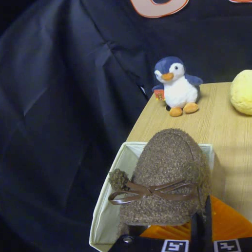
Input: What's the distance to point x=172, y=51 from the camera position in cm? Tell me briefly.
Output: Close to 70.6 cm.
Input: I'd like to know which is nearer the camera: the open white storage box seen at x=103, y=217 or point x=99, y=42. Tell me briefly.
Output: Should be the open white storage box seen at x=103, y=217.
Input: Which is the far one, point x=221, y=158 or point x=121, y=111? Answer in a sentence.
Output: Point x=121, y=111 is the more distant one.
Input: Point x=99, y=42 to the open white storage box seen at x=103, y=217, how far in cm? Tell me briefly.
Output: roughly 94.7 cm
Input: Please report the distance between the lens and point x=212, y=98. Give it in cm. Answer in a sentence.
Output: I'd estimate 52.9 cm.
